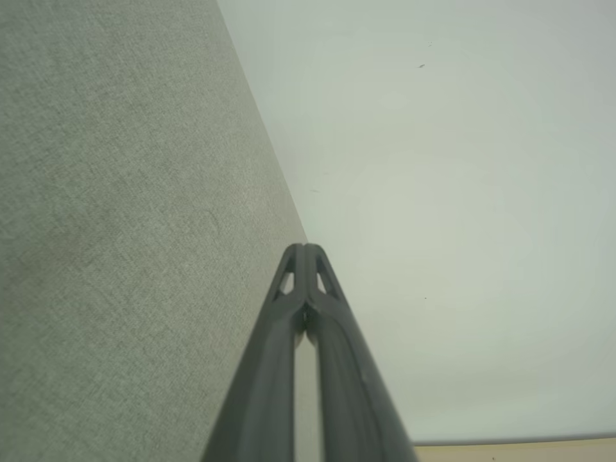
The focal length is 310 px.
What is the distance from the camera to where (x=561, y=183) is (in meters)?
0.557

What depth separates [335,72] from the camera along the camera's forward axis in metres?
0.546

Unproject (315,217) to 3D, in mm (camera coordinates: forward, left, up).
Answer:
(701, -17, 31)

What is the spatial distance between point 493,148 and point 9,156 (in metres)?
0.681

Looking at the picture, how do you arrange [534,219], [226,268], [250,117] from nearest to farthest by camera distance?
[226,268]
[250,117]
[534,219]

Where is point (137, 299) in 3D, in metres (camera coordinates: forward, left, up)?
(0.157, 0.090, -0.036)

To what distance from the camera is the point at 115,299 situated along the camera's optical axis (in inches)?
5.70

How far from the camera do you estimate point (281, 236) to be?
37.3 cm

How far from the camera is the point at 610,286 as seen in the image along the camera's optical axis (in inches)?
24.91

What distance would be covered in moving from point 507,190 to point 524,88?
0.621ft

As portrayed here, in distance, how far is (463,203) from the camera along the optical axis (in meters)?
0.661

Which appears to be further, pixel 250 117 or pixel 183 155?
pixel 250 117

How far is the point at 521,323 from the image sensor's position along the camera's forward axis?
2.369 feet

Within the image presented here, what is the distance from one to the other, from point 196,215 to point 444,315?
800 millimetres

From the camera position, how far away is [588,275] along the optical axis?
628 mm

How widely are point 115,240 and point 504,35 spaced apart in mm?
619

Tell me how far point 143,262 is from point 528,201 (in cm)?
67.7

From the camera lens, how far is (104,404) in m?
0.132

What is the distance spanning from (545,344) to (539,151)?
0.486 metres

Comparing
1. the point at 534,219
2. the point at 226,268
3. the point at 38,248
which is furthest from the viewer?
the point at 534,219

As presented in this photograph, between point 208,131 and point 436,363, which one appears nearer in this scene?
point 208,131

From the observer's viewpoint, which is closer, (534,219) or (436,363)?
(534,219)

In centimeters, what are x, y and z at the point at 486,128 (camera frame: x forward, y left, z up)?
(57.6, -32.5, 18.7)
